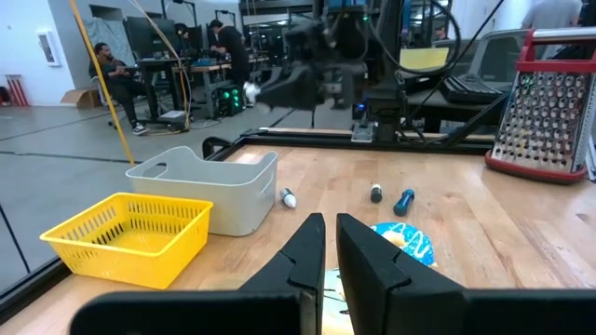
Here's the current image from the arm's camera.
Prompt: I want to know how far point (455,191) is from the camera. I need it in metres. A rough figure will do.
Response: 0.52

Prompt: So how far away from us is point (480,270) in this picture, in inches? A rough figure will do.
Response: 13

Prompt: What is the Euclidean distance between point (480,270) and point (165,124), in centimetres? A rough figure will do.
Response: 420

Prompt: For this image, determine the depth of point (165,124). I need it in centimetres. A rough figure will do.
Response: 397

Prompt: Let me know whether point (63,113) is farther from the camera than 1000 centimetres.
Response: no

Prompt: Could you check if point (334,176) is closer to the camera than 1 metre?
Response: yes

